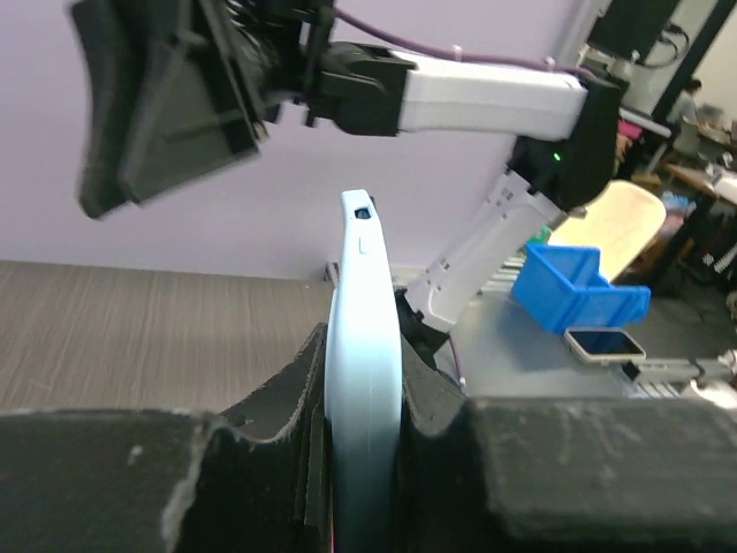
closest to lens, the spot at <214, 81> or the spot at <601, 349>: The spot at <214, 81>
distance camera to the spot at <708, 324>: 293cm
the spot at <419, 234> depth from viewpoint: 87cm
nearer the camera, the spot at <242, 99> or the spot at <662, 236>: The spot at <242, 99>
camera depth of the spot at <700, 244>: 333cm
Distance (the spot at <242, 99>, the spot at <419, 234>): 64cm
